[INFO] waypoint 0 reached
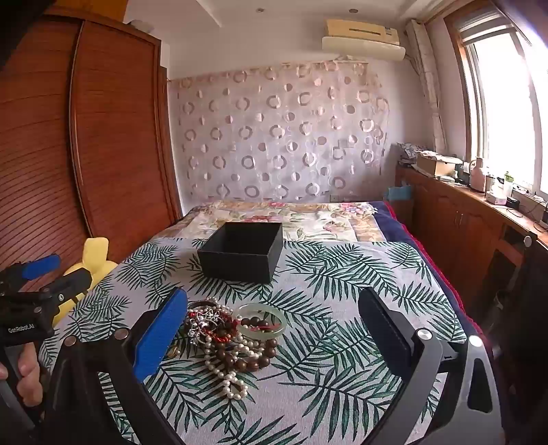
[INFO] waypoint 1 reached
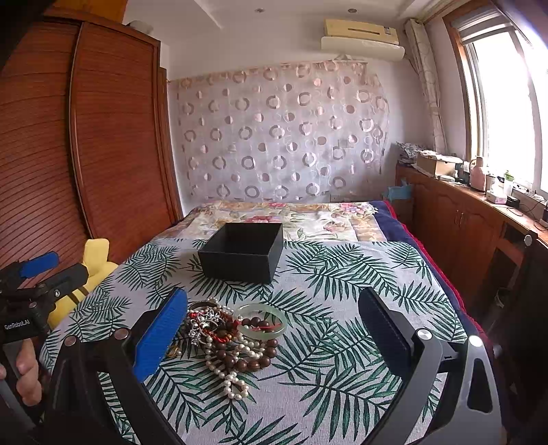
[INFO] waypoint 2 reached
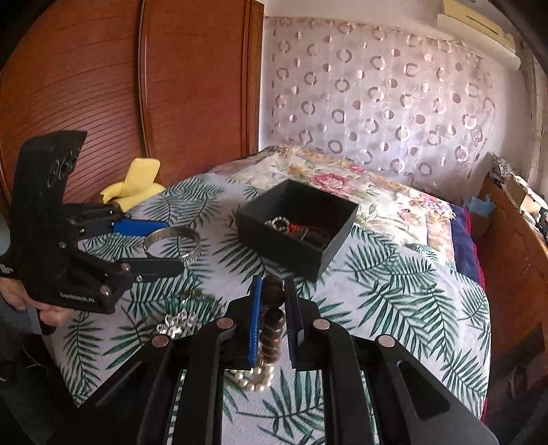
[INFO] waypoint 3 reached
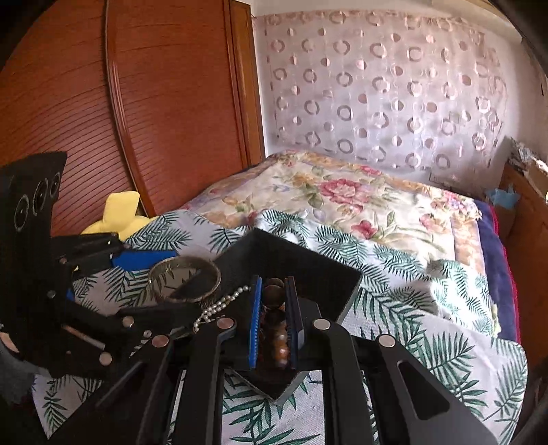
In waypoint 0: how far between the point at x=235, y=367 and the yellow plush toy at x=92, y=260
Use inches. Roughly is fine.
26
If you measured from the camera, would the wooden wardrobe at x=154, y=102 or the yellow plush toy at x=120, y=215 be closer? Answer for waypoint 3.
yellow plush toy
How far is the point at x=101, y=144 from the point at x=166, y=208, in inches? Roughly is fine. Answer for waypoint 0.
28
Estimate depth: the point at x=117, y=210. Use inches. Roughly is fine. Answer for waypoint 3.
20
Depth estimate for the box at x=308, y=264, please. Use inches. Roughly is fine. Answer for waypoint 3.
8
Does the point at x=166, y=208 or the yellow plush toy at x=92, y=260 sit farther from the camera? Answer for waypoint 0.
point at x=166, y=208
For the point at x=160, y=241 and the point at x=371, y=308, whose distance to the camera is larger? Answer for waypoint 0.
point at x=160, y=241
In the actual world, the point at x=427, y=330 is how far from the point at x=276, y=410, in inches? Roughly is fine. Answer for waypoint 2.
8
